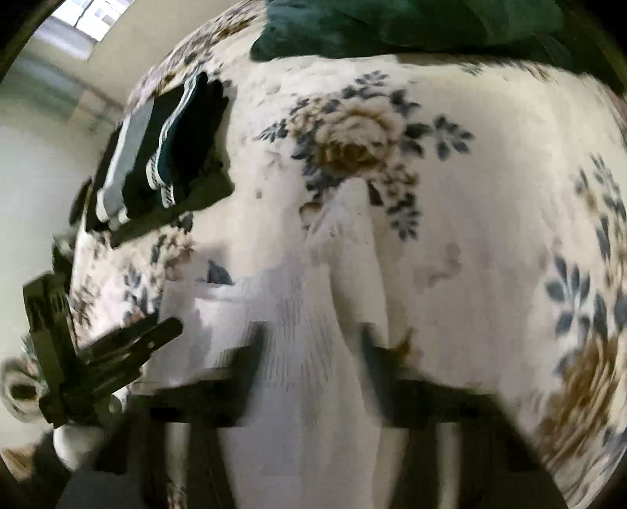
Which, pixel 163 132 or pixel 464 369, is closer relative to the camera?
pixel 464 369

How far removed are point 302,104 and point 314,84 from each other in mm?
38

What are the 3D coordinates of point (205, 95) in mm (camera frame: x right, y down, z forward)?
(-165, -258, 279)

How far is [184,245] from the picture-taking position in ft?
0.86

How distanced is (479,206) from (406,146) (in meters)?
0.08

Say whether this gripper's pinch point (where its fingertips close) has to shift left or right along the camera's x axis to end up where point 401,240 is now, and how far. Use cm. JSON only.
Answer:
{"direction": "right", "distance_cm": 6.7}

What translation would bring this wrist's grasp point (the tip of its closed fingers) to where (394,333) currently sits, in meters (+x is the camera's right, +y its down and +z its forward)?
(0.058, 0.015, 0.032)

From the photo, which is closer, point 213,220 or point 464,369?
point 464,369

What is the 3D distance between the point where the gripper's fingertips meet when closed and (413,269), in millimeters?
87

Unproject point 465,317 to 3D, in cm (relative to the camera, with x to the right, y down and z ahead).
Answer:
(10.9, 3.9, 14.2)

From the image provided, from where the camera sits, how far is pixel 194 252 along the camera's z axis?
0.25 meters

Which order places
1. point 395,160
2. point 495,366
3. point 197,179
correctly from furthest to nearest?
point 197,179 > point 395,160 > point 495,366

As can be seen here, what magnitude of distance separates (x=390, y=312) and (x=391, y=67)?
275mm

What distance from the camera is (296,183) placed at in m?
0.23

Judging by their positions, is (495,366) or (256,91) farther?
(256,91)

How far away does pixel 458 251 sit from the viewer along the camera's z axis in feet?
0.51

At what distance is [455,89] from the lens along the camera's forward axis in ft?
0.56

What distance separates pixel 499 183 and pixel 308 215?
0.17 meters

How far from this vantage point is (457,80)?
0.562 ft

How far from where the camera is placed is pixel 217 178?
0.26 metres

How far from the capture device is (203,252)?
24.8cm

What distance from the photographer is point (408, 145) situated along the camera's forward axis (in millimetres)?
187

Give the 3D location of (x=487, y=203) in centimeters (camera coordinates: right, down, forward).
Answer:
(14.0, -4.7, 15.1)

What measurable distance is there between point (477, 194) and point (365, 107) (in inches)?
5.69

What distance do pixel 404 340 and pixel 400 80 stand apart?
262 mm

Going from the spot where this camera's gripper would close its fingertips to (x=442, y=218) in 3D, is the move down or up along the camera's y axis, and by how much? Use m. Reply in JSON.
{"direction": "up", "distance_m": 0.070}

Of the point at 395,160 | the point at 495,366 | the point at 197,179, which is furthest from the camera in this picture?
the point at 197,179
